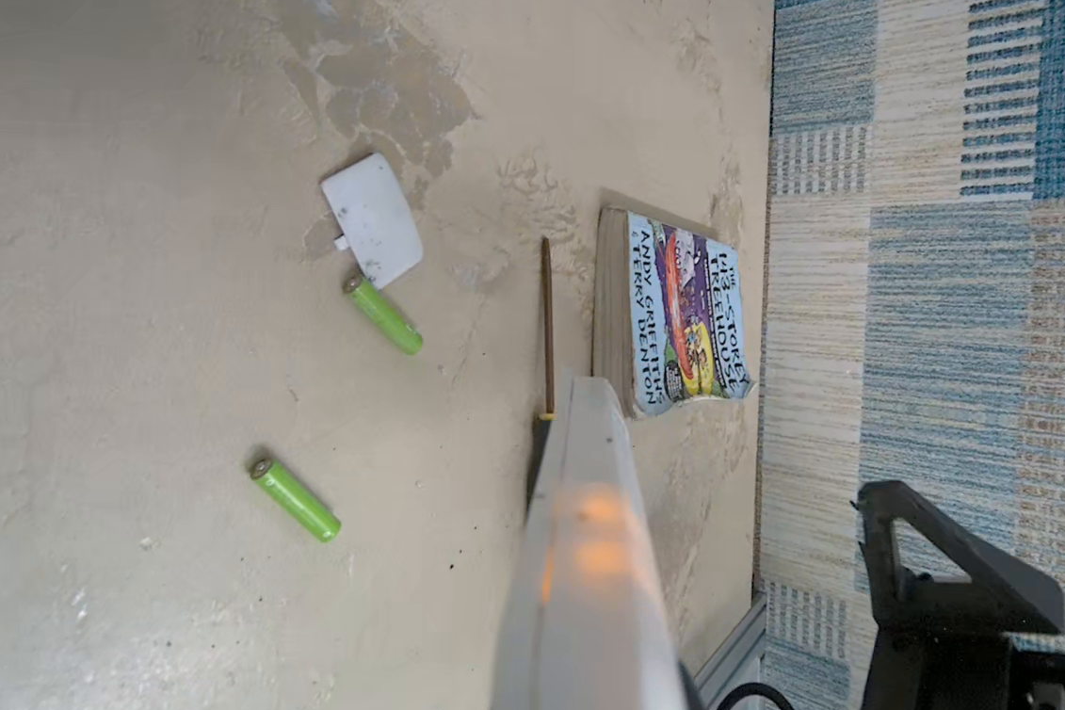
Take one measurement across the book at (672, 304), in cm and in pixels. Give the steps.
True size ≈ 12.4 cm
Opposite edges: (672, 225), (672, 406)
Size in the image = 406 - 225 = 181 px
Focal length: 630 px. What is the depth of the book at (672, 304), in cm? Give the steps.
Distance = focal length * true size / size in the image = 630 * 12.4 / 181 = 43.2 cm
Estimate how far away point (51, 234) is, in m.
0.188
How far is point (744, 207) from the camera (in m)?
0.642
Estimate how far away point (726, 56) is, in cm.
58.4
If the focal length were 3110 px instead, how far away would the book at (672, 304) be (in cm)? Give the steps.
Distance = focal length * true size / size in the image = 3110 * 12.4 / 181 = 213.1 cm
